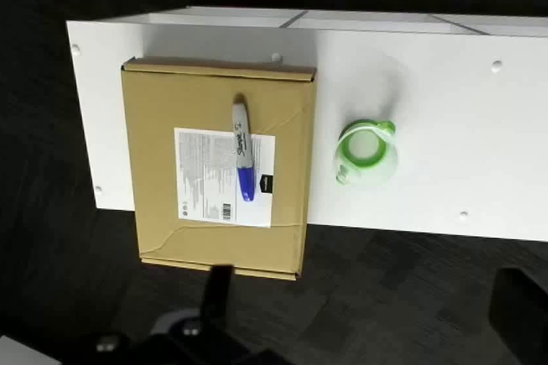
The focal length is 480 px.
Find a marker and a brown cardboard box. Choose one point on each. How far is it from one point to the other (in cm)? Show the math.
Marker: pixel (245, 159), depth ≈ 64.9 cm
Brown cardboard box: pixel (178, 92), depth ≈ 62.5 cm
Difference across the image ≈ 12.0 cm
Depth difference = 64.9 - 62.5 = 2.4 cm
Straight-line distance = sqrt(difference across the image^2 + depth difference^2) = sqrt(12.0^2 + 2.4^2) = 12.2 cm
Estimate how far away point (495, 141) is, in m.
0.69
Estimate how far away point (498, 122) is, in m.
0.68
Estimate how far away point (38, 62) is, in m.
1.32
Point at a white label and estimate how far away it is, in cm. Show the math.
Location: (210, 201)
Opposite edges: (218, 222), (226, 131)
Size in pixels = sqrt((226 - 218)^2 + (222 - 131)^2) = 91 px
Physical size ≈ 13.5 cm
Distance from the camera = focal length * physical size / size in pixels = 480 * 13.5 / 91 = 71.2 cm
